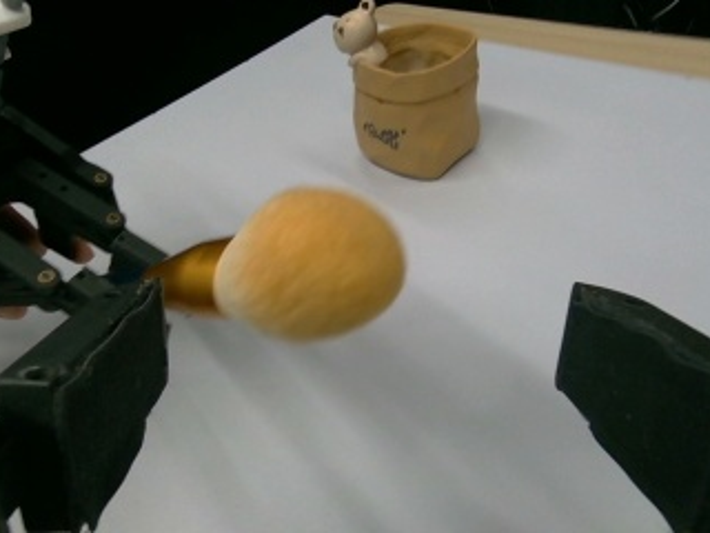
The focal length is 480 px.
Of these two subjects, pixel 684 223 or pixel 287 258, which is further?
pixel 684 223

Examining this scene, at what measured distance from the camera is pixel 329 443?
0.703 ft

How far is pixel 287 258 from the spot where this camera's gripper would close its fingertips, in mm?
23

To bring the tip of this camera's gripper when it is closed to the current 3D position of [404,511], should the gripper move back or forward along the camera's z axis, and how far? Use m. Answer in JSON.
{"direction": "forward", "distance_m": 0.077}

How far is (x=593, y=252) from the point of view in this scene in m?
0.26

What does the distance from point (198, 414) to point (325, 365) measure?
0.224 ft

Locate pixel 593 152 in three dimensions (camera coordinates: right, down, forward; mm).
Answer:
(149, -72, 315)

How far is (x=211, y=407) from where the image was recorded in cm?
23.7

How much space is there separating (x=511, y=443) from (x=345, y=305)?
0.385 feet

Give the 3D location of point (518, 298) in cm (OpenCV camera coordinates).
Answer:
(8.1, 1.6, 24.9)

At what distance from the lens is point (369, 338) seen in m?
0.25

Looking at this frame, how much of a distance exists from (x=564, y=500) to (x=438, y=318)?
0.315ft

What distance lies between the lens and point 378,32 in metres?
0.31

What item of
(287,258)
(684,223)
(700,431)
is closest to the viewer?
(700,431)

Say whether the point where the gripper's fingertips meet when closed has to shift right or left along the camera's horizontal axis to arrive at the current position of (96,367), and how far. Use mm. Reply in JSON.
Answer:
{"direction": "left", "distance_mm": 35}

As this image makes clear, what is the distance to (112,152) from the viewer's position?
45.3 cm

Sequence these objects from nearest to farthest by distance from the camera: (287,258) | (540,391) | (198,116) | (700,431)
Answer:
(700,431)
(287,258)
(540,391)
(198,116)

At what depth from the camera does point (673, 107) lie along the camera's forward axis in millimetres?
330

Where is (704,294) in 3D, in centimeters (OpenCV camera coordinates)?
(15.8, 1.3, 23.2)

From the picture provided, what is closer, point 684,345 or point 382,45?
point 684,345

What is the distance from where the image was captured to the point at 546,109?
35.5cm

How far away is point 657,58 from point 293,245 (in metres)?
0.42

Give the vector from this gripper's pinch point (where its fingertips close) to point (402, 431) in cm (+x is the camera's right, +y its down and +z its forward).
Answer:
(2.1, 6.4, 10.0)

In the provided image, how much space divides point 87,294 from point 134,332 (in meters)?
0.11

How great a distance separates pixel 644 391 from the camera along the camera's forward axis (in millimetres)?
79

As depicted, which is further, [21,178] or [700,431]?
[21,178]

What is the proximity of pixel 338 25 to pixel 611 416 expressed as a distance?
0.27 m
